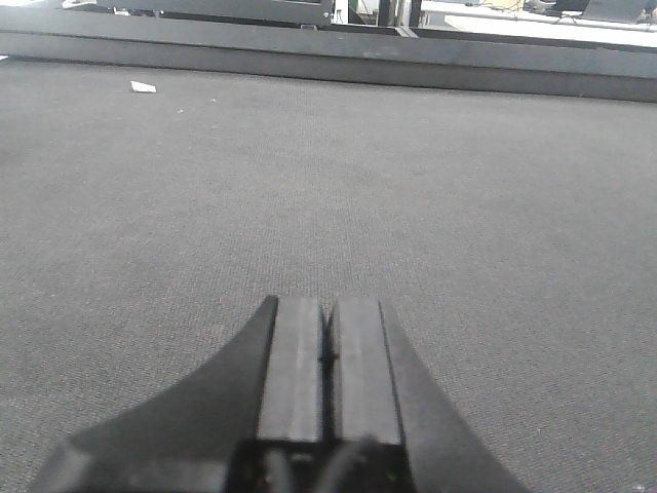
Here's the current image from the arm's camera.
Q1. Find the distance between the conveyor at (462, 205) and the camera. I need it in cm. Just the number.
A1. 48.5

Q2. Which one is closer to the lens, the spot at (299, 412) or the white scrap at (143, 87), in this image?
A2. spot at (299, 412)

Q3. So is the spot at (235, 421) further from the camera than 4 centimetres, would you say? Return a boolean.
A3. True

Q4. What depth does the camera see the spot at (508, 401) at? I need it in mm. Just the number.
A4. 269

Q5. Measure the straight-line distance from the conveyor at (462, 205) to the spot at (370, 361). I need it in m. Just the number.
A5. 0.414

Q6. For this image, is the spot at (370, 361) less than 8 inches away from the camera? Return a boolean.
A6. True

